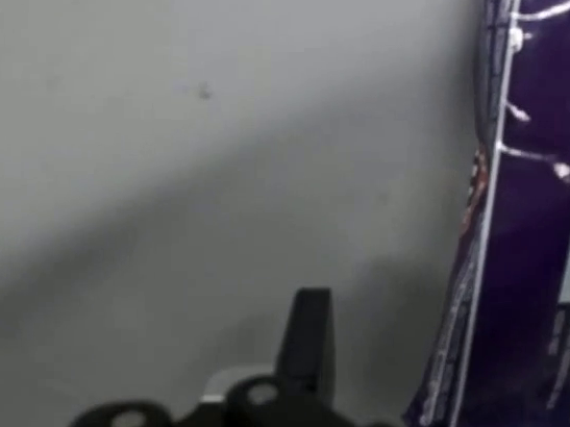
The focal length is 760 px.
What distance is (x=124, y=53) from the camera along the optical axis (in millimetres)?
183

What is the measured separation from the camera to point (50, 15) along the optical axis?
0.597 feet

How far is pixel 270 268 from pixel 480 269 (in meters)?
0.061

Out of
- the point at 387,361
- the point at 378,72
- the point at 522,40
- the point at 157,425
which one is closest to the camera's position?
the point at 157,425

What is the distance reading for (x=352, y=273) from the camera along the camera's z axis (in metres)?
0.189

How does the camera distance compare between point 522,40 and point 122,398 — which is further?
point 122,398

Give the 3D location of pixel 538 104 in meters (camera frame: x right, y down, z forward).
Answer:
(0.049, -0.021, 0.142)

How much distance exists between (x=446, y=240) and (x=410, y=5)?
56 mm

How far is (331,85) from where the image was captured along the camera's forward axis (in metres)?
0.177

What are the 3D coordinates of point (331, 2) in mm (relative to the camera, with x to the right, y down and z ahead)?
(11, -47, 171)

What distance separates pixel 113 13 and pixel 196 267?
0.206 feet

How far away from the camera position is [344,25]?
0.172m

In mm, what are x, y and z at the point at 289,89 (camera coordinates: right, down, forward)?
(1, -29, 179)

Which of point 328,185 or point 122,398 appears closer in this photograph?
point 328,185

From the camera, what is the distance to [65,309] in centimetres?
20.5

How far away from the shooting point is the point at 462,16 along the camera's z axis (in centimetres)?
16.7

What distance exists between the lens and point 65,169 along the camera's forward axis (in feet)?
0.634

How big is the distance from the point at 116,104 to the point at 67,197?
27mm

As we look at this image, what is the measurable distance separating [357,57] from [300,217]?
0.134ft

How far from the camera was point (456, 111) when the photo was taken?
173 millimetres

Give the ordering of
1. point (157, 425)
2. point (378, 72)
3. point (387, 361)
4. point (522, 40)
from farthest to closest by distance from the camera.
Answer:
point (387, 361) > point (378, 72) > point (522, 40) > point (157, 425)

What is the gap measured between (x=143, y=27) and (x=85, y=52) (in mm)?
15
